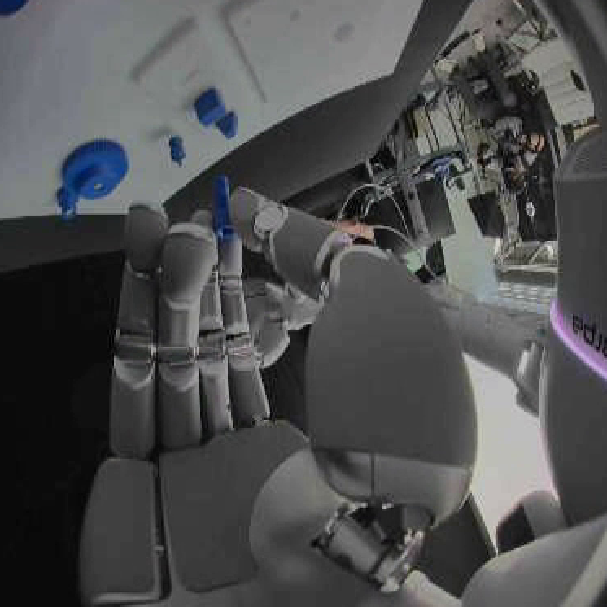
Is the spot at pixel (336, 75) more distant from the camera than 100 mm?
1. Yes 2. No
1
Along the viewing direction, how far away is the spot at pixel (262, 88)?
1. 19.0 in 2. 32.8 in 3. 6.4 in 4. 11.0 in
3
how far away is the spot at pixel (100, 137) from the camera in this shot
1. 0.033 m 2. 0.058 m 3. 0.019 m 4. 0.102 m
4
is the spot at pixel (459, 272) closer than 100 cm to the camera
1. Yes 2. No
2
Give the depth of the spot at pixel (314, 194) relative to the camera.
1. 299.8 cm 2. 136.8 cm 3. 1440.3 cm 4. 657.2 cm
2
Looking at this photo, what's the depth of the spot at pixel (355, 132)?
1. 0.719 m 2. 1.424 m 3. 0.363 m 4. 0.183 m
3
